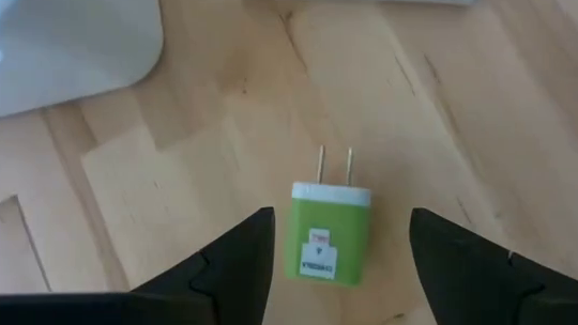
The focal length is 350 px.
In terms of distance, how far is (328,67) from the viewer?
0.170 m

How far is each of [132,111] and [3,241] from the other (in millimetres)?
104

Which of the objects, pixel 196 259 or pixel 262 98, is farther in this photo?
pixel 262 98

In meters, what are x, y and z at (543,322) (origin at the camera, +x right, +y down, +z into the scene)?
(0.040, 0.025, 0.051)

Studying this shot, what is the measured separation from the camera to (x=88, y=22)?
14.4cm

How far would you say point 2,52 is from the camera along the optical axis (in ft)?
0.452

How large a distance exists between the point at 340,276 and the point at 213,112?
103 mm

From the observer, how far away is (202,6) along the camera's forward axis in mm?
187

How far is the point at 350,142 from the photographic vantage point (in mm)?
165

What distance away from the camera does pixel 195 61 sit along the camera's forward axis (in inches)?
7.30

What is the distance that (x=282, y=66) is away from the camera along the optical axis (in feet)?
0.574

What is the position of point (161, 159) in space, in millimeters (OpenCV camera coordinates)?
(-67, -1, 186)

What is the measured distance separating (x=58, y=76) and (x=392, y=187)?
6.35 inches

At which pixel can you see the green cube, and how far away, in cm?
[330, 235], 13.3 cm

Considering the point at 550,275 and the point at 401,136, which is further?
the point at 401,136

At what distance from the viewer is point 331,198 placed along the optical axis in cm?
13.4

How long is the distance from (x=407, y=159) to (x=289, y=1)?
0.099 metres

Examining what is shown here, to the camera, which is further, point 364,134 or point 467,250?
point 364,134
